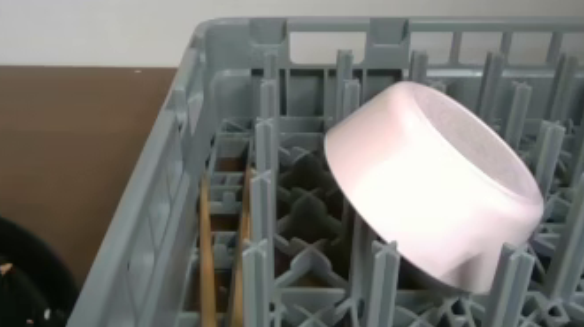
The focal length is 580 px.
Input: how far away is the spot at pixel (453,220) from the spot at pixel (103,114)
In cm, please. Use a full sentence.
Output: The vector from the spot at pixel (103,114) to the spot at pixel (453,220) has a length of 38.0 centimetres.
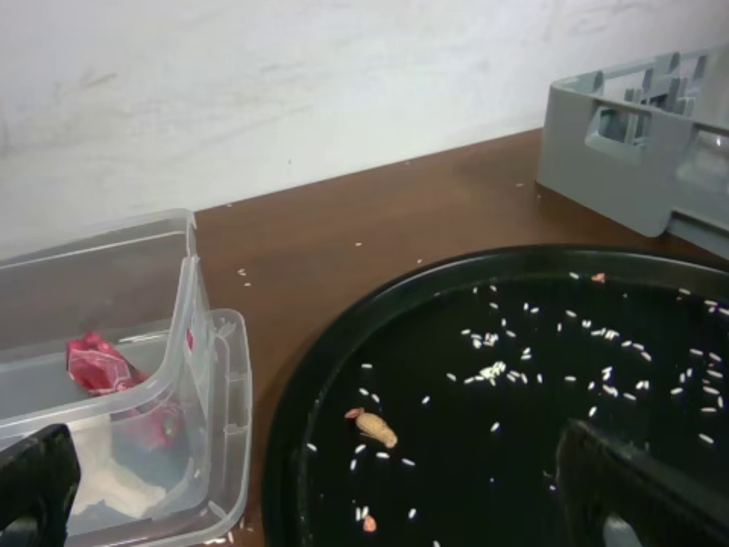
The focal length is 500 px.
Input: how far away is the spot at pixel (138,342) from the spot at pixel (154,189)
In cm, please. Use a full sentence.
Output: The vector from the spot at pixel (154,189) to the spot at pixel (138,342) has a length of 25.7 centimetres.
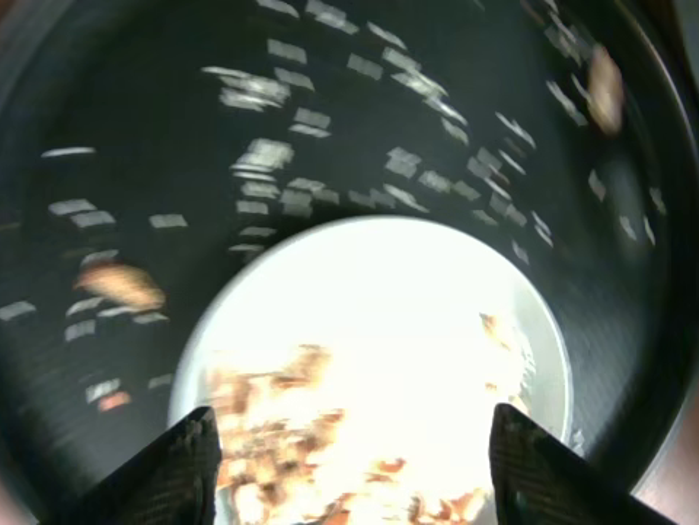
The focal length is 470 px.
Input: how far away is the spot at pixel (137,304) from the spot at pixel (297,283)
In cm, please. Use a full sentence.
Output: The vector from the spot at pixel (297,283) to the spot at pixel (137,304) has a length of 7.2 centimetres.
